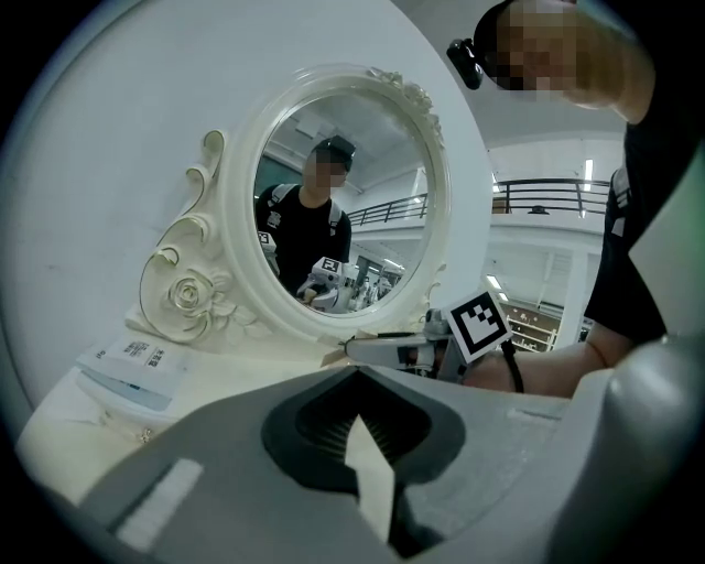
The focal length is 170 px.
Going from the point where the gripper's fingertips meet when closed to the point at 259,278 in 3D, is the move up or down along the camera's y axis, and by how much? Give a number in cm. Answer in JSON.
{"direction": "up", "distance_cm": 6.1}

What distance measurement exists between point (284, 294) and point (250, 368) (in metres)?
0.133

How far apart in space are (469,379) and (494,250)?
3584mm

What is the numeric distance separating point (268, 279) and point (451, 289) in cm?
61.0

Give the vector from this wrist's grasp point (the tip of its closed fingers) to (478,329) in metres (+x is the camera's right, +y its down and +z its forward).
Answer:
(0.116, -0.006, 0.031)

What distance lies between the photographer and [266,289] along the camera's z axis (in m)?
0.229

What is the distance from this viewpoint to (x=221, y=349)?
21.1 centimetres

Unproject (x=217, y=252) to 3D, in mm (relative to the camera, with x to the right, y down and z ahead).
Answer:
(-186, -42, 188)

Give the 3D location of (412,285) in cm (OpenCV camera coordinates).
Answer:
(15.8, 0.7, 43.5)

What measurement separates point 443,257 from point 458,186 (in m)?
0.309

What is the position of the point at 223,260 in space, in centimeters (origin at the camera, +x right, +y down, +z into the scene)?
(-18.1, -3.1, 19.4)

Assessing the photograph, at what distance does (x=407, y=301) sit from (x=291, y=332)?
292 millimetres

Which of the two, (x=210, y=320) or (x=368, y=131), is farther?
(x=368, y=131)

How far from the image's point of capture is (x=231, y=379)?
0.600 feet

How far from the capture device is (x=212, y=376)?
0.167 m

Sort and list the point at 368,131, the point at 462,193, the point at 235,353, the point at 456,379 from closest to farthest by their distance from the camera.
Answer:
the point at 456,379 < the point at 235,353 < the point at 368,131 < the point at 462,193

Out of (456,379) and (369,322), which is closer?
(456,379)

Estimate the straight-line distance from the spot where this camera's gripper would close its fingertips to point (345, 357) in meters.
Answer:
0.107

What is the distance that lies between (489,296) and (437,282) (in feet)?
1.112

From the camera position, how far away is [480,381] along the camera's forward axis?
142 mm

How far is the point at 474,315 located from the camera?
0.479 ft

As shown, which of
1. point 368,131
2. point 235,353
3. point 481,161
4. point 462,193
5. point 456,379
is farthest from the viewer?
point 481,161

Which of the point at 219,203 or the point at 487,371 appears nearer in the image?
the point at 487,371

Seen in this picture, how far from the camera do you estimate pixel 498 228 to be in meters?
2.120

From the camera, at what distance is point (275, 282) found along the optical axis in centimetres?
24.0

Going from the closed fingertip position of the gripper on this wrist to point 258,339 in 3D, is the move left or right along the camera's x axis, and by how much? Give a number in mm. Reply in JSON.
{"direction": "left", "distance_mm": 165}

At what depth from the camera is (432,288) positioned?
0.465 metres
